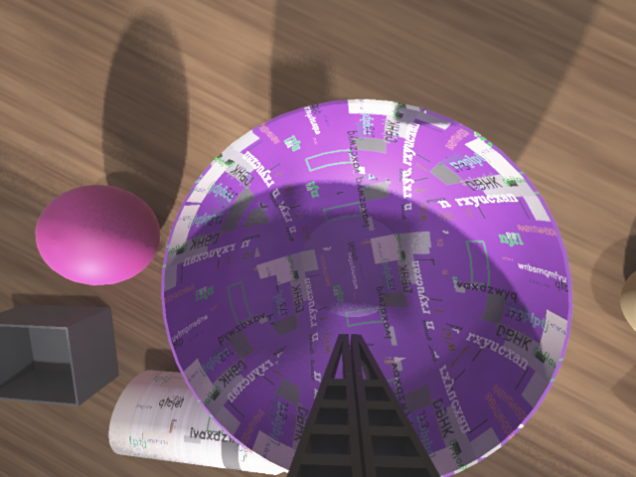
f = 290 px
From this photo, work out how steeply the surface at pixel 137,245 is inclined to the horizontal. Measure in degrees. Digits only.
76

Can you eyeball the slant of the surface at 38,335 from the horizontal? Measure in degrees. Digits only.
0

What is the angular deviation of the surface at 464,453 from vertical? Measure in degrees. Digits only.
3

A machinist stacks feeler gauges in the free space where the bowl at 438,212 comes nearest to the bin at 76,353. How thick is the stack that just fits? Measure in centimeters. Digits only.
12.1

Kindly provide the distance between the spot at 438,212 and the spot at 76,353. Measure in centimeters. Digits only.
26.9

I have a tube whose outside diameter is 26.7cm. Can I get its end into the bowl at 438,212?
no

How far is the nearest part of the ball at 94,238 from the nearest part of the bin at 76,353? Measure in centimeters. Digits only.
4.0

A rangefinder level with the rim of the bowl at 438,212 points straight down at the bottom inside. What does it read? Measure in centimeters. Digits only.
8.4

